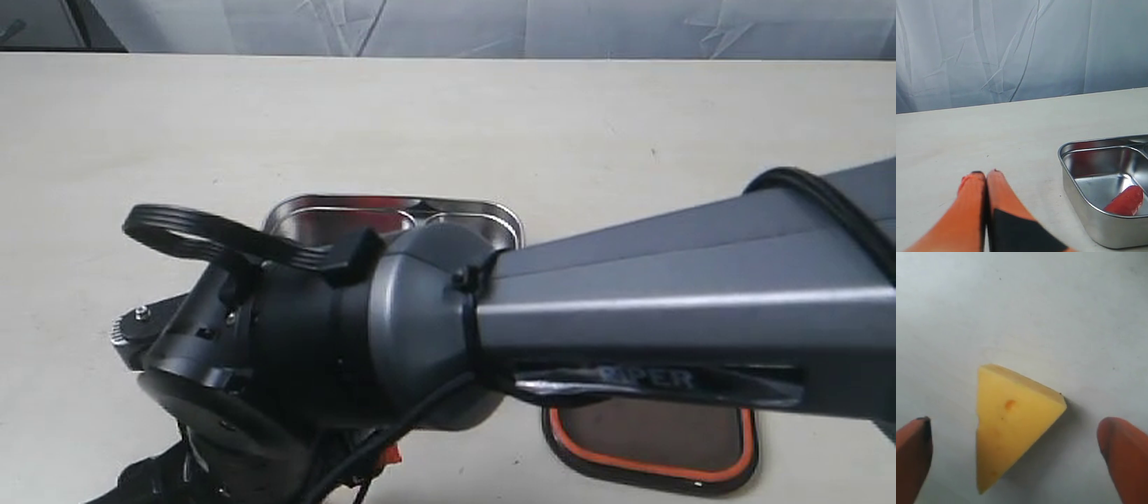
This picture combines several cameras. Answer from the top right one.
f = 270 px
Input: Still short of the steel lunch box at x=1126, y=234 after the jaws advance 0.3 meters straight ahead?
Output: no
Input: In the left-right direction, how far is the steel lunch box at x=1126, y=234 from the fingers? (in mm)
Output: right 154 millimeters
